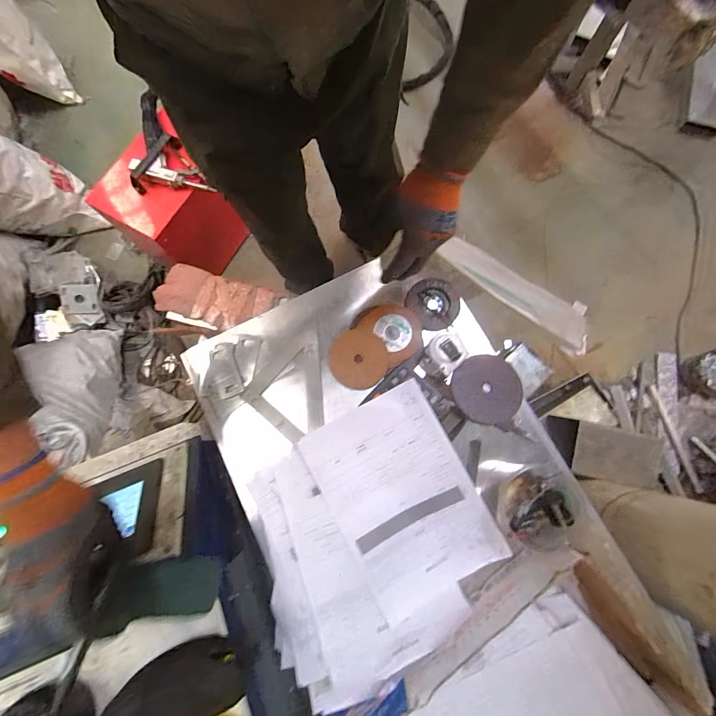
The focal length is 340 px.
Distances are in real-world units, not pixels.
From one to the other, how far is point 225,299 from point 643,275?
1.495 m

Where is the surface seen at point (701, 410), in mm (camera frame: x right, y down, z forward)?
(1105, 169, 1103)

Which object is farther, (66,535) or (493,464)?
(493,464)

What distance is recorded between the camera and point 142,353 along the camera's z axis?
1.202 m

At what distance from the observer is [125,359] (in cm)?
119.1

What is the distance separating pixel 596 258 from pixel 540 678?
1378mm

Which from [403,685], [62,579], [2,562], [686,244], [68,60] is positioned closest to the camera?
[62,579]

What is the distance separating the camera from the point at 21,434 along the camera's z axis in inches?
12.58

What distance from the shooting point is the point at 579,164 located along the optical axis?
143.8 cm

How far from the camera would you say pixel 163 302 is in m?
0.949

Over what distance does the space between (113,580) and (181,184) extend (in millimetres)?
946

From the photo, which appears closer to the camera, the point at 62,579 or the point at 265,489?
the point at 62,579

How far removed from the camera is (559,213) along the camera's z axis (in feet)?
4.552

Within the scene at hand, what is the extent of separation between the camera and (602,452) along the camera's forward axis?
87.6 centimetres

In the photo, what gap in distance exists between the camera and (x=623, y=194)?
4.689 feet

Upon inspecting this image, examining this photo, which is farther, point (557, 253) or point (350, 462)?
point (557, 253)

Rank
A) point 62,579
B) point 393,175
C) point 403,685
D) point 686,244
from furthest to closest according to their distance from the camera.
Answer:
point 686,244, point 393,175, point 403,685, point 62,579

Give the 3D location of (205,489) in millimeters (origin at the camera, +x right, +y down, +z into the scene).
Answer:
(-246, 213, 554)

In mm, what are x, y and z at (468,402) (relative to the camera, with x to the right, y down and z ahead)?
(191, 77, 590)

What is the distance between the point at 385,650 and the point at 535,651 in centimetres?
19.4

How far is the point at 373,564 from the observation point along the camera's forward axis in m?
0.513

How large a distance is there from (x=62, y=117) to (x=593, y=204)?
220.5cm

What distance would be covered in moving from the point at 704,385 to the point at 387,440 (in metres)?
1.233
